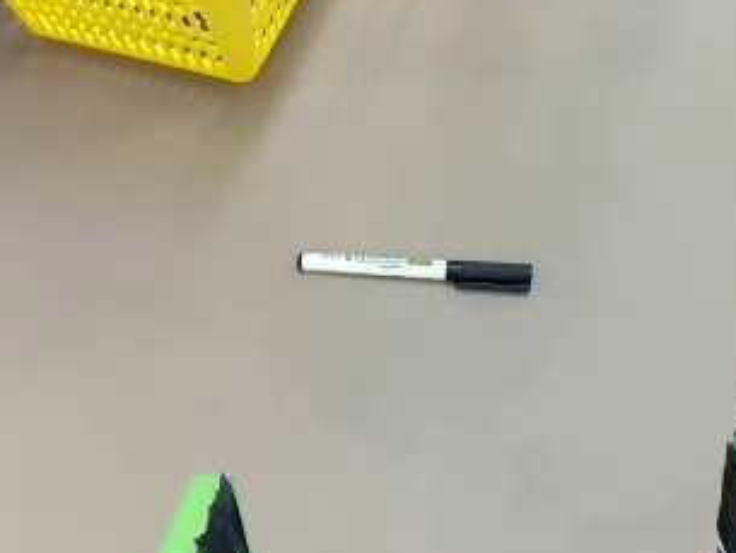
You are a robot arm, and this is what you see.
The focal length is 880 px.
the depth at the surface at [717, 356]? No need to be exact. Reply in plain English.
Approximately 48 cm.
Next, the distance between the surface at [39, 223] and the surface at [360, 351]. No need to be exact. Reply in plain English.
Roughly 23 cm in a straight line.
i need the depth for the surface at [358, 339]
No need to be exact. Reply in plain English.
Estimated at 50 cm.
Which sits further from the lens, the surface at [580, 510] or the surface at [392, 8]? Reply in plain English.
The surface at [392, 8] is further.
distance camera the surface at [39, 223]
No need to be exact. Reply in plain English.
The depth is 55 cm.
